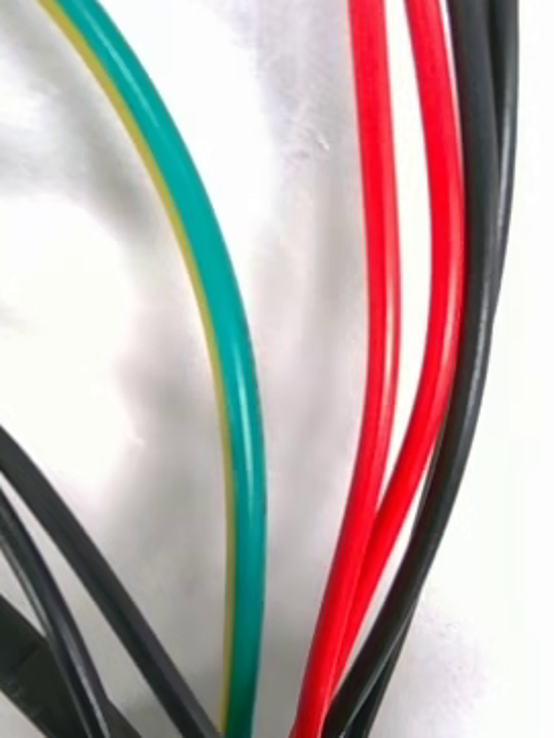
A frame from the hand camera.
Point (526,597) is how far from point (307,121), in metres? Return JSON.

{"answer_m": 0.059}

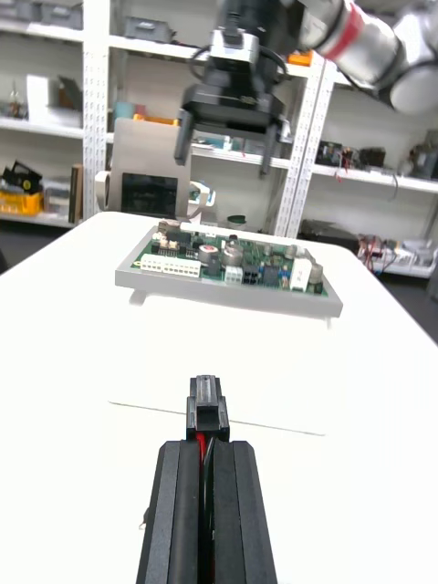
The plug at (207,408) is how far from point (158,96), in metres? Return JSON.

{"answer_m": 2.957}

